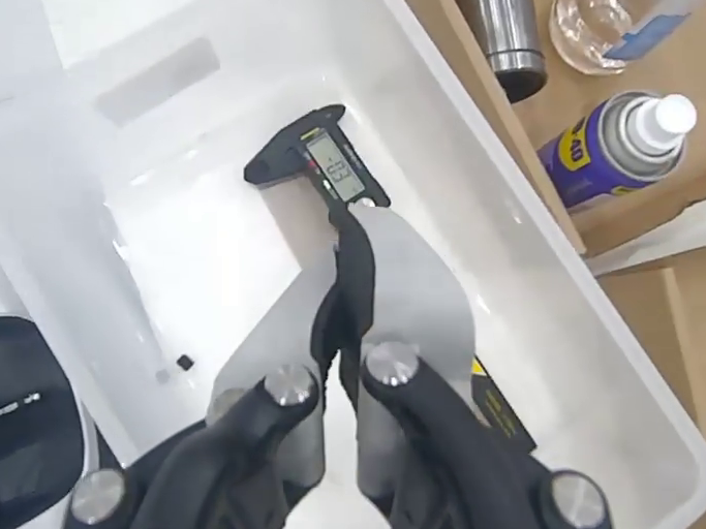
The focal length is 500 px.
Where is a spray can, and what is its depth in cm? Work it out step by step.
Pixel: (627, 146)
Endpoints: (602, 103), (645, 186)
Size in the image = sqrt((645 - 602)^2 + (186 - 103)^2) = 93 px
Actual size: about 4.2 cm
Depth = focal length * actual size / size in the image = 500 * 4.2 / 93 = 22.6 cm
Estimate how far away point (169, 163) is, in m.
0.29
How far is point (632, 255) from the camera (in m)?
0.31
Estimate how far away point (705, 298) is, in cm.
30.9
